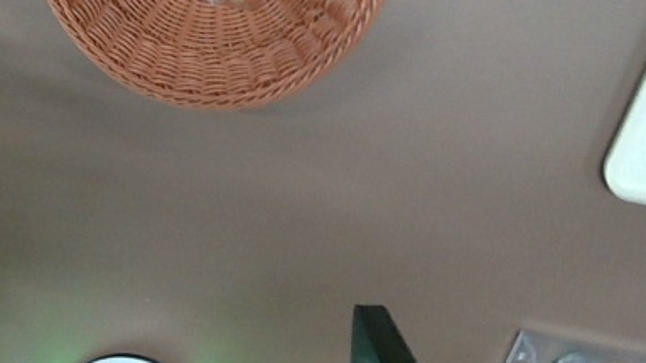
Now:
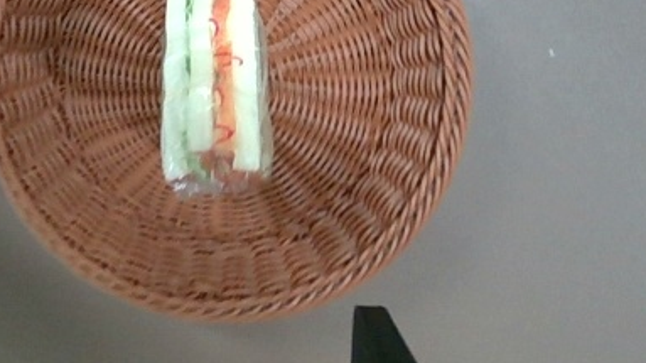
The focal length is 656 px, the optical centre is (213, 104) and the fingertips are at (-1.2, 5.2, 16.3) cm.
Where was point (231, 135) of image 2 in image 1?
out of view
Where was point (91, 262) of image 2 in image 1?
[181, 93]
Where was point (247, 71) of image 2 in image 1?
out of view
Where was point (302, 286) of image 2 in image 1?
[330, 45]
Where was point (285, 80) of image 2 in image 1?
out of view
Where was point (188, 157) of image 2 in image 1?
out of view
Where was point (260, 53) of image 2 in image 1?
out of view
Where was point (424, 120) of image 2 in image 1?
out of view
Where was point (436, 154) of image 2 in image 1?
out of view
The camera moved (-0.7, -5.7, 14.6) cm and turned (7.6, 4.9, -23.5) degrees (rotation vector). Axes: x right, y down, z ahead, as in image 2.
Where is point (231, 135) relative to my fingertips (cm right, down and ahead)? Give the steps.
Same point in image 1: out of view, so can't triangulate
Estimated depth ≈ 32.0 cm
Right of the camera = (x - centre x) * depth / focal length = (231 - 213) * 32.0 / 656 = 0.9 cm
Down from the camera = (y - centre y) * depth / focal length = (135 - 104) * 32.0 / 656 = 1.5 cm
Offset = (right, down, depth) - fingertips = (0.9, 1.5, 32.0) - (-1.2, 5.2, 16.3) = (2.1, -3.7, 15.7) cm
If I closed now, would that point be between the fingertips? no
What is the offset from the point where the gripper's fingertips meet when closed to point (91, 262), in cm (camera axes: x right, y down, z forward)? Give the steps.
Same point in image 1: (181, 93)
Lens distortion: small
Corrected for the turn = (181, 93) rotated by (-7.6, -4.9, 23.5) degrees = (115, 155)
Disparity in y = 155 - 262 = -107 px
Pixels from centre = 155 - 104 = 51 px
Depth = (focal length * move down - pixels from centre * move ahead) / disparity = (656 * (-5.7) - 51 * 14.6) / (-107) = (-3739.2 - 744.6) / (-107) = -4483.8 / (-107) = 41.9 cm
Right of the camera = (x - centre x) * depth / focal length = (91 - 213) * 41.9 / 656 = -7.8 cm
Down from the camera = (y - centre y) * depth / focal length = (262 - 104) * 41.9 / 656 = 10.1 cm
Offset = (right, down, depth) - fingertips = (-7.8, 10.1, 41.9) - (-1.2, 5.2, 16.3) = (-6.6, 4.9, 25.6) cm
If I closed now, would that point be between the fingertips? no
